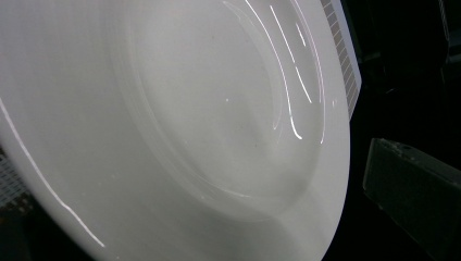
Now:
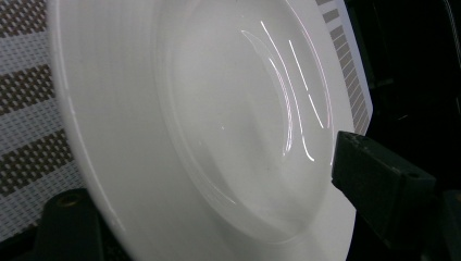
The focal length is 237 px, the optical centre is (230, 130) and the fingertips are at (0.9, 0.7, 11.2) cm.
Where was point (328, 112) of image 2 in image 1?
[320, 86]
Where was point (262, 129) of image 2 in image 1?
[250, 105]
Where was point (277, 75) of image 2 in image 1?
[262, 43]
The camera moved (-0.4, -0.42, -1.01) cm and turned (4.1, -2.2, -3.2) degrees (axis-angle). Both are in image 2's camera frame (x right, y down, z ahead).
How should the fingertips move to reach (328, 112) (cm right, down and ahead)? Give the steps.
In image 1: (320, 86)
Lens distortion: small
Corrected for the turn = (320, 86) rotated by (-4.1, 2.2, 3.2) degrees = (331, 108)
Parallax in y = 108 - 112 = -4 px, too small to triangulate
Depth by eye ≈ 18.9 cm
Right of the camera = (x - centre x) * depth / focal length = (328 - 230) * 18.9 / 237 = 7.8 cm
Down from the camera = (y - centre y) * depth / focal length = (112 - 130) * 18.9 / 237 = -1.4 cm
Offset = (right, down, depth) - fingertips = (7.8, -1.4, 18.9) - (0.9, 0.7, 11.2) = (6.9, -2.1, 7.7) cm
Between the fingers? no
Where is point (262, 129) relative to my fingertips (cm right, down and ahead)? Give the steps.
In image 1: (250, 105)
Lens distortion: small
Corrected for the turn = (250, 105) rotated by (-4.1, 2.2, 3.2) degrees = (260, 123)
Parallax in y = 123 - 129 = -6 px, too small to triangulate
Depth by eye ≈ 15.6 cm
Right of the camera = (x - centre x) * depth / focal length = (262 - 230) * 15.6 / 237 = 2.1 cm
Down from the camera = (y - centre y) * depth / focal length = (129 - 130) * 15.6 / 237 = -0.1 cm
Offset = (right, down, depth) - fingertips = (2.1, -0.1, 15.6) - (0.9, 0.7, 11.2) = (1.2, -0.8, 4.4) cm
Between the fingers? no
